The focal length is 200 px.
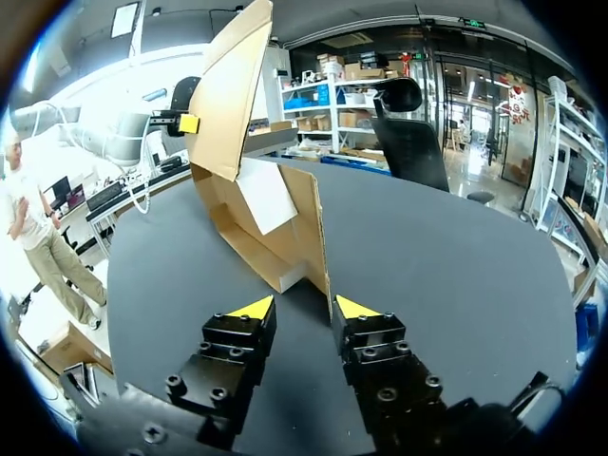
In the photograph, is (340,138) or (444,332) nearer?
(444,332)

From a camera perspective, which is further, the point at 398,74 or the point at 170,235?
the point at 398,74

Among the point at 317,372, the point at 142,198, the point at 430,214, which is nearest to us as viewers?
the point at 317,372

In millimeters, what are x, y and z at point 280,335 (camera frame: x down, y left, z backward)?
(101, 24, -168)

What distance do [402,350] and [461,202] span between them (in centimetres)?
45.6

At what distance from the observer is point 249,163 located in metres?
0.15

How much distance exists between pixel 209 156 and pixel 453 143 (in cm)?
615.6

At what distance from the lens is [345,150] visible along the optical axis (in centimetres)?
277.4

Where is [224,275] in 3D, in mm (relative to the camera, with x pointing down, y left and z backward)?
(62, 107, -244)

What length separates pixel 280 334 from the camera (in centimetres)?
16.9

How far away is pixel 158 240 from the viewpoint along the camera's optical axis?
1.078ft

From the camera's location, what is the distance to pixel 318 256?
0.578ft

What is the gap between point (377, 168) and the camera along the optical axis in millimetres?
2209

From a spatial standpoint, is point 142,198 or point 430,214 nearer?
point 430,214

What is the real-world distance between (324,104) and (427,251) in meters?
3.06

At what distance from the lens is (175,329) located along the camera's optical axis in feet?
0.55

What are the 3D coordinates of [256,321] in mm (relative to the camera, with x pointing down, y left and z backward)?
(44, 23, -84)

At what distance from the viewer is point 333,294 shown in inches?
8.14

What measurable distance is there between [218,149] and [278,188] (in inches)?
2.74

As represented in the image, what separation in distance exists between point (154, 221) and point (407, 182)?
2.204 feet

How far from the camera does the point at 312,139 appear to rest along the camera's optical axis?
11.193 feet

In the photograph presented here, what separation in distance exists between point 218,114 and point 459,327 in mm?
323

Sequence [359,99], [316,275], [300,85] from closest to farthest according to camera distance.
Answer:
1. [316,275]
2. [359,99]
3. [300,85]
